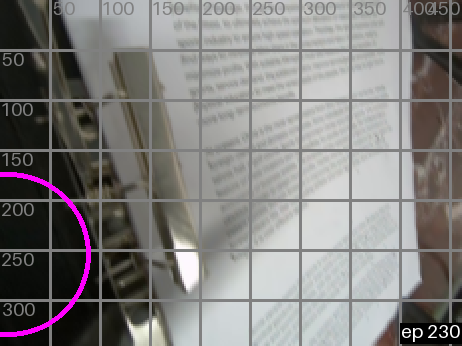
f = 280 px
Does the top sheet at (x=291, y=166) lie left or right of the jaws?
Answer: Right.
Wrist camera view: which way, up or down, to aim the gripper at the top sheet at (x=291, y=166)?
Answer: Up.
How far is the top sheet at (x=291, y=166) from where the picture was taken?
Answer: 14.5 centimetres.
